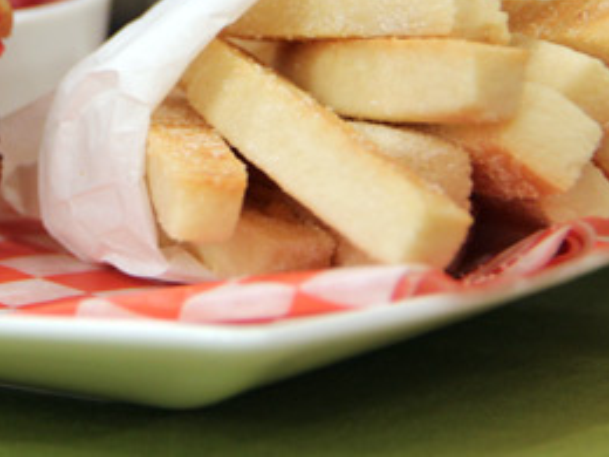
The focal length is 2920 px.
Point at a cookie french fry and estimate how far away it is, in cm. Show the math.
Pixel: (324, 160)
Opposite edges: (193, 64), (453, 256)
Span in pixels = sqrt((453 - 193)^2 + (256 - 64)^2) = 323 px
Physical span ≈ 5.2 cm
Depth = focal length * physical span / span in pixels = 2920 * 5.2 / 323 = 47.0 cm
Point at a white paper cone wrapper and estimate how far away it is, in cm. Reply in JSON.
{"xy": [141, 78], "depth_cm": 50.5}
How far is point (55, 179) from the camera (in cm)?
52.2
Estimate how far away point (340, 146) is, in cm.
46.4
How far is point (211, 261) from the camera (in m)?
0.485
